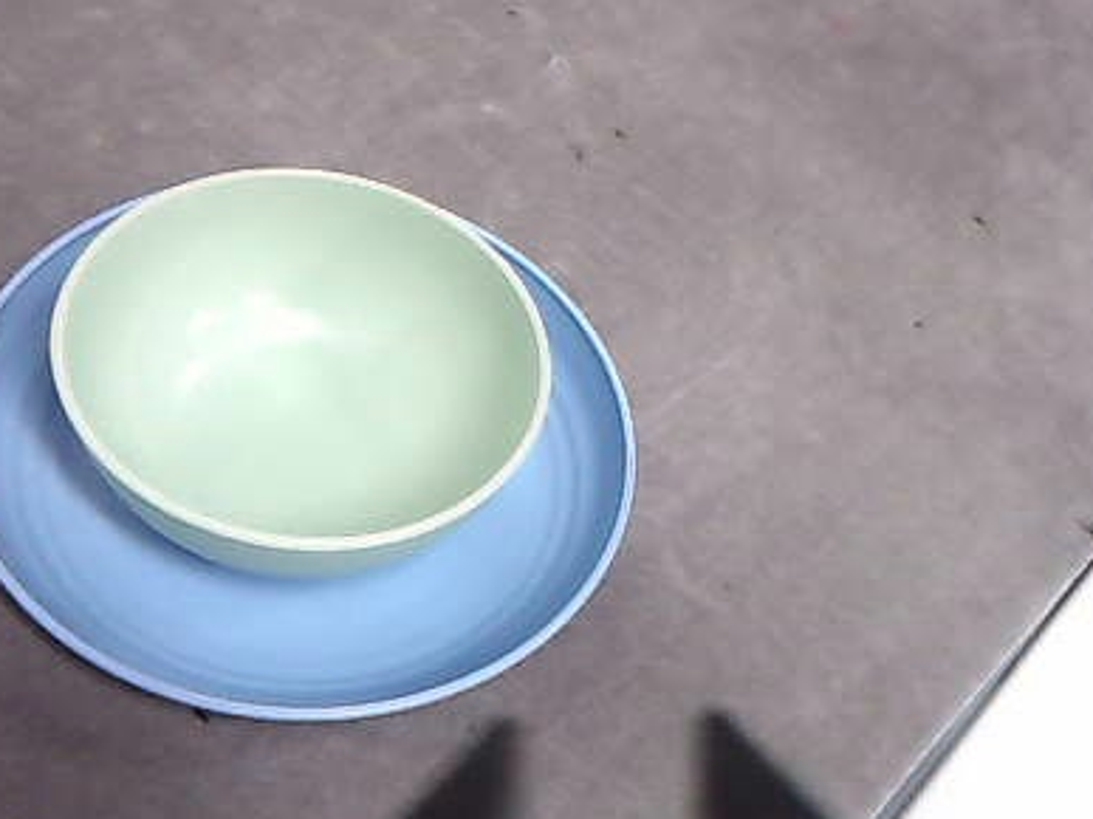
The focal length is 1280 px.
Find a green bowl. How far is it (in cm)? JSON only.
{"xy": [300, 360], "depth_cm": 43.0}
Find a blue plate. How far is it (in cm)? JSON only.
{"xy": [388, 639], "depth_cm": 38.2}
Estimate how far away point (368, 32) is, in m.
0.541
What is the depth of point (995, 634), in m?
0.443
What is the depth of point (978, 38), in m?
0.664
